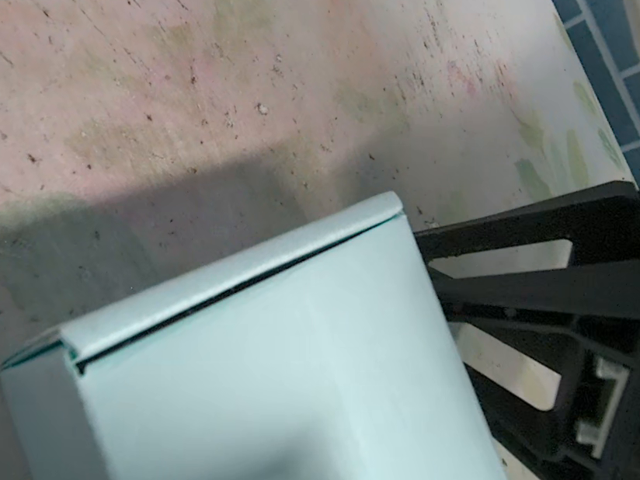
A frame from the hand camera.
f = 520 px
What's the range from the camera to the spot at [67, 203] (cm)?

12.4

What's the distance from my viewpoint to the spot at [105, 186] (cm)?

13.3

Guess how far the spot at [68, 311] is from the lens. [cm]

11.8

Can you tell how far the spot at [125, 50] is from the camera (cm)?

14.8

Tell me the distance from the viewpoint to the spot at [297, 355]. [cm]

11.1

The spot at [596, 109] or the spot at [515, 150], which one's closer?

spot at [515, 150]

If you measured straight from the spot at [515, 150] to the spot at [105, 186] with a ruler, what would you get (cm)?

27.1

